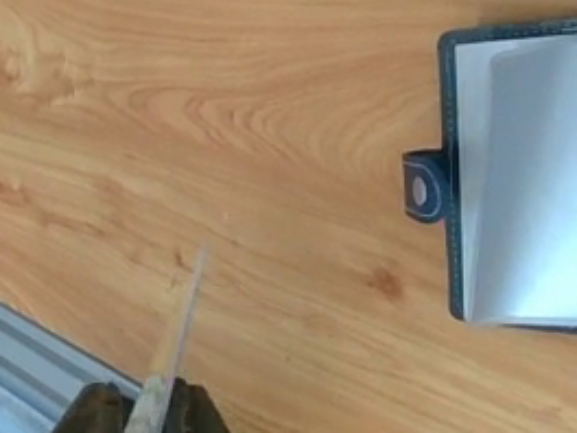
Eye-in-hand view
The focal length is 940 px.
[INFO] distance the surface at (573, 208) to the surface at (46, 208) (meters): 0.342
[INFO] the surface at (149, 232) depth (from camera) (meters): 0.498
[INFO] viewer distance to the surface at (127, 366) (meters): 0.542
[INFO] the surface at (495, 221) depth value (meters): 0.324
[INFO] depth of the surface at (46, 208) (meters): 0.563
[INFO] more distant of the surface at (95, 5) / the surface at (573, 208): surface at (95, 5)
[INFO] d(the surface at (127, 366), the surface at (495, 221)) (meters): 0.284
